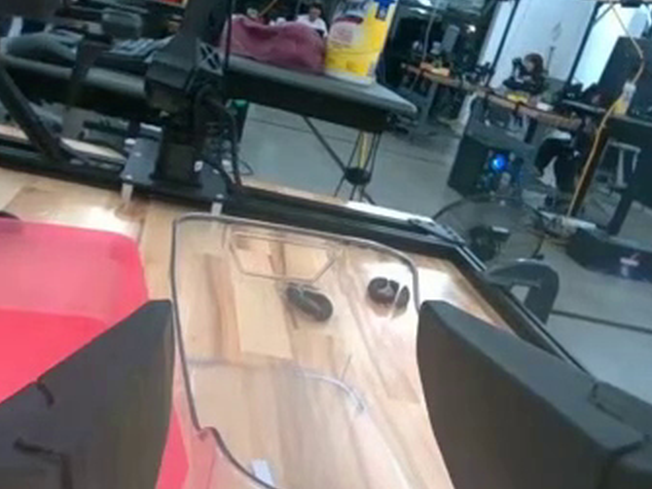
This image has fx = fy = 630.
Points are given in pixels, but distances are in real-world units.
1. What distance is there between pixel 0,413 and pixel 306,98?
It comes to 106.3 centimeters.
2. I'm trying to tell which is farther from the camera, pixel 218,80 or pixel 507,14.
That would be pixel 507,14.
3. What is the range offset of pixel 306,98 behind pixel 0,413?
Estimated 102.7 centimeters.
